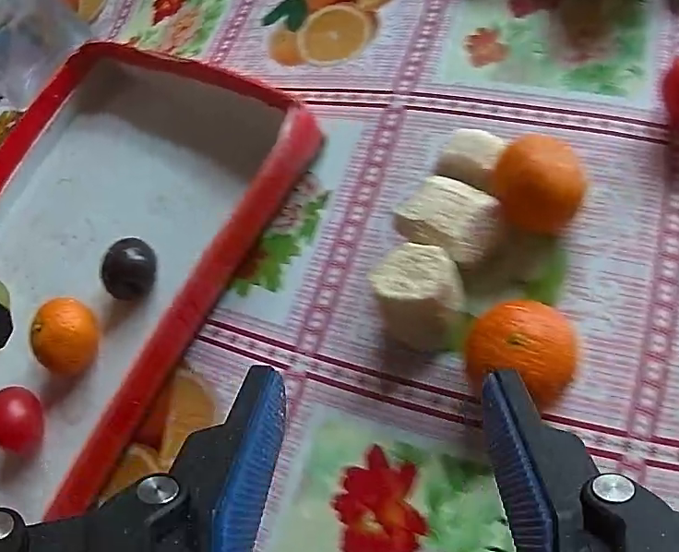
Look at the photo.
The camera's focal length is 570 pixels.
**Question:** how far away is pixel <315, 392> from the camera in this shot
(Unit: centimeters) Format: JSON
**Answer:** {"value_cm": 21}

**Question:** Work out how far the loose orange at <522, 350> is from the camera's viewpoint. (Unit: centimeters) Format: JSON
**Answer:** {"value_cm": 16}

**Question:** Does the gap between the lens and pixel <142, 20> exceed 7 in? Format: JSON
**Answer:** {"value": true}

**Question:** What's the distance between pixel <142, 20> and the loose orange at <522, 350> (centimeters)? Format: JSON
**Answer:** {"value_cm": 35}

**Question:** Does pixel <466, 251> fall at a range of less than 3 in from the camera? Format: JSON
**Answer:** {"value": false}

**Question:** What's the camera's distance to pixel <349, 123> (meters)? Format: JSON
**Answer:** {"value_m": 0.25}

